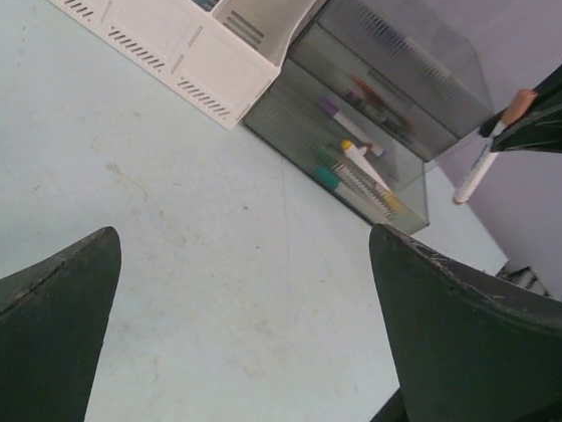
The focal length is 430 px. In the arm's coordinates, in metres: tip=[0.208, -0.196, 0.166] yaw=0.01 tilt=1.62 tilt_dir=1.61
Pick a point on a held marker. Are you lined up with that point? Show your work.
Held marker: at (478, 166)
Spot straight below the gripper: (87, 371)
Offset right in the image ≈ 0.249 m
Offset up in the image ≈ 0.175 m
Image right, in the arm's axes = (cos(yaw), sin(yaw)) = (cos(0.01), sin(0.01)) = (1.000, 0.010)
Image up, in the arm's axes = (-sin(yaw), cos(yaw)) = (-0.010, 1.000)
Move = offset right × image right + offset up × image up = 0.249 × (1.000, 0.010) + 0.175 × (-0.010, 1.000) = (0.247, 0.177) m
Goal = tip + move = (0.208, -0.196) + (0.247, 0.177) = (0.455, -0.019) m
Distance to move = √(0.247² + 0.177²) = 0.304 m
Lined up (within 0.02 m)? 0.304 ≥ 0.02, so no
